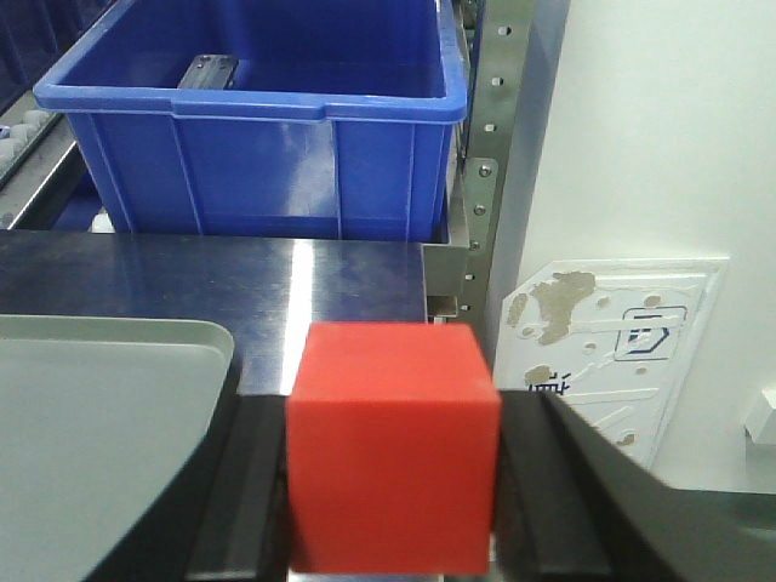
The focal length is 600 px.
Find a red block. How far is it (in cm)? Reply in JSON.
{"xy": [394, 403], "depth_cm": 8.5}
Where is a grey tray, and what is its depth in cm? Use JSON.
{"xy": [109, 400], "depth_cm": 38.6}
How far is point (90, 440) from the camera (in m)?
0.36
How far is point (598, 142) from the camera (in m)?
0.73
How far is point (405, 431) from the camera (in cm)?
8.6
